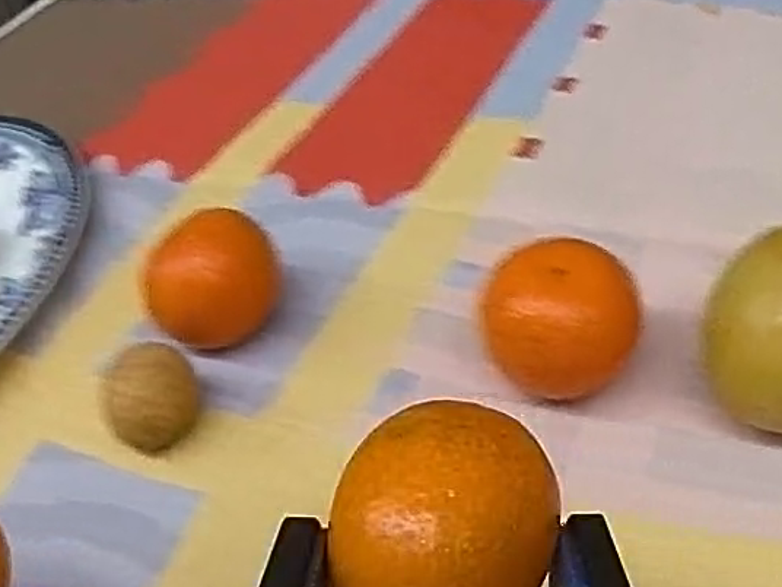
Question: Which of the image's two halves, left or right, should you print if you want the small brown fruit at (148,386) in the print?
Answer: left

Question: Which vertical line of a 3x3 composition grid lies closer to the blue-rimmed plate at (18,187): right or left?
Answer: left

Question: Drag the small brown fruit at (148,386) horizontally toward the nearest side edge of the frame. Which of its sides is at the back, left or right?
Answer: right

